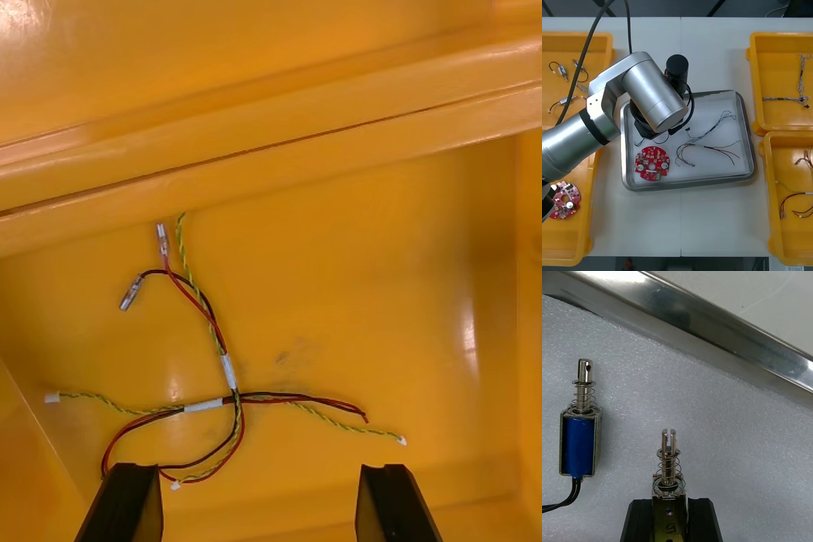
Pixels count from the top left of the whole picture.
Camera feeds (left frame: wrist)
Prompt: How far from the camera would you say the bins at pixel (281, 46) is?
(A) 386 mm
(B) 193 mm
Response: B

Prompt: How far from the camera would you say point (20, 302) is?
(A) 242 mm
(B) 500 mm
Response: A

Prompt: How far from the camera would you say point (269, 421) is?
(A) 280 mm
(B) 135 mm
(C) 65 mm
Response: A

